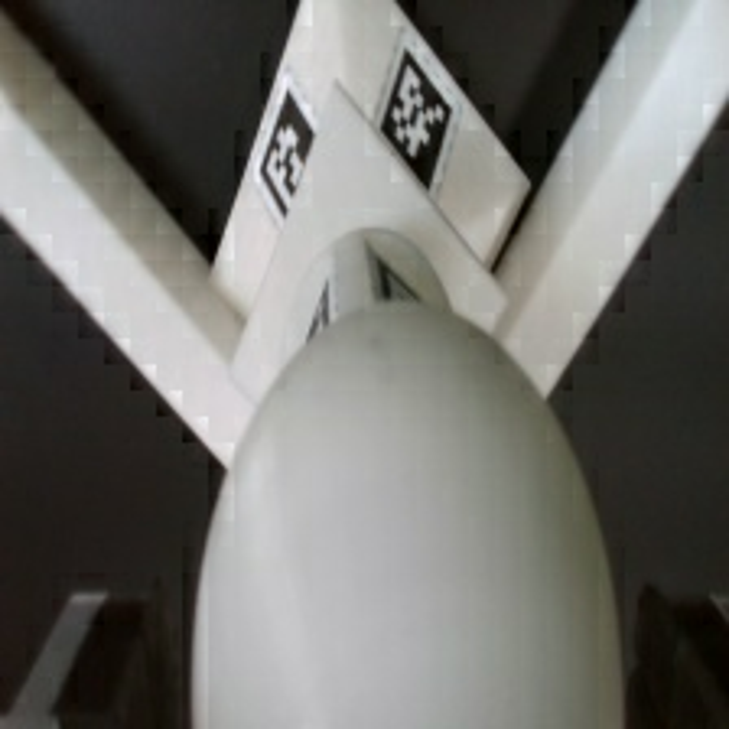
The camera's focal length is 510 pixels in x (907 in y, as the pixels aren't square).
Give the depth of the spot at column 239, row 226 relative to the camera. (in m)
Answer: approximately 0.189 meters
Could you check if the spot at column 40, row 122 is closer to the camera than 0.13 meters? Answer yes or no.
Answer: no
Estimate depth: the spot at column 564, row 34. (in m)
Answer: approximately 0.182 meters
Does the spot at column 200, row 76 or the spot at column 600, row 366 sit farther from the camera?
Answer: the spot at column 600, row 366
Report the depth value at the spot at column 506, row 63. (in m)
Answer: approximately 0.184 meters
Guess how far the spot at column 34, row 395 is from the lens. (in m)
Answer: approximately 0.213 meters
